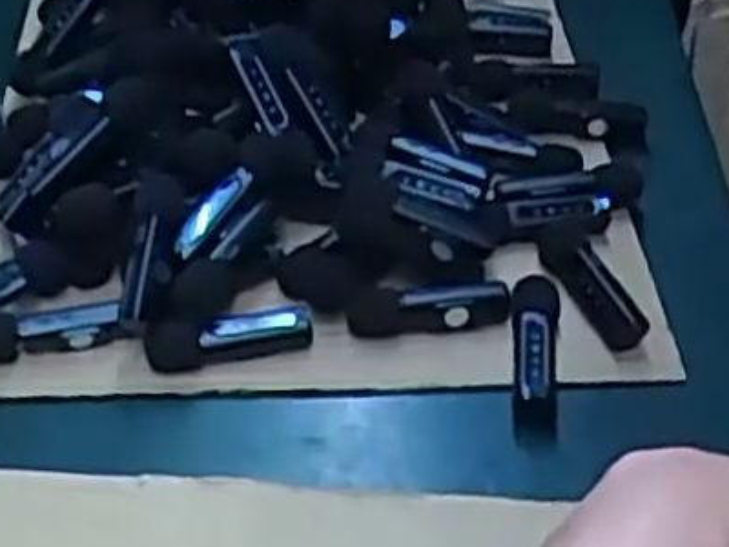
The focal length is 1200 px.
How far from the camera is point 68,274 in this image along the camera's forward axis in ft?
1.609

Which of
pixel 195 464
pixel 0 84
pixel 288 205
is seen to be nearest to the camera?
pixel 195 464

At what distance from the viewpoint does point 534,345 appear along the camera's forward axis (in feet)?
1.530

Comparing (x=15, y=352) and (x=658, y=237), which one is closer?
(x=15, y=352)

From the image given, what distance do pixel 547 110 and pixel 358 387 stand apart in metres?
0.185

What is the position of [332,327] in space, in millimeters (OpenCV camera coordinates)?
(-13, 22, 486)

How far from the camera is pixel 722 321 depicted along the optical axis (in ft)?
1.624

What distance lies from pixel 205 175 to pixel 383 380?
0.112 metres

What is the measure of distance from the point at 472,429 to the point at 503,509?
0.268 feet

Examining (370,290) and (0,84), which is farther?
(0,84)

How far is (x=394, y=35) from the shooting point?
0.585 metres

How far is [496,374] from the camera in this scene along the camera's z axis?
1.549ft

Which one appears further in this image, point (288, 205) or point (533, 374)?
point (288, 205)

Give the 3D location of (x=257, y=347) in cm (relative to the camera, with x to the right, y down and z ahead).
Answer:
(-4.2, 2.9, 46.7)

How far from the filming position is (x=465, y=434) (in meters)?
0.453

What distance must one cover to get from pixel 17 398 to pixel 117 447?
0.045 metres

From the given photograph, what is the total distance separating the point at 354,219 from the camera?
0.501m

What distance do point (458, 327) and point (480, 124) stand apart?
0.120 meters

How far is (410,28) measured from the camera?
0.594 metres

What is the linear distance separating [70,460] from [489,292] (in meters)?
0.175

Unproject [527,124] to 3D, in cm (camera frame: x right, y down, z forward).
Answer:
(7.6, -7.0, 56.8)

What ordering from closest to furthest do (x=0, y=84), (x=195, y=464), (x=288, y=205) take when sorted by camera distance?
(x=195, y=464) → (x=288, y=205) → (x=0, y=84)

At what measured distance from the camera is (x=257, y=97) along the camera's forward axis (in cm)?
51.3
